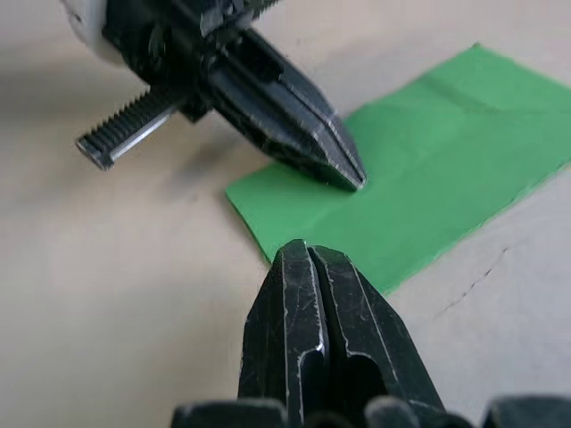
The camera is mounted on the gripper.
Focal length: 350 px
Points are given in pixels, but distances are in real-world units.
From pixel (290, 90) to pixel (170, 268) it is 3.3 inches.
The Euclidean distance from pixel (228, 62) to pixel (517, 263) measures 4.9 inches.
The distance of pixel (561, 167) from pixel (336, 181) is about 3.4 inches.
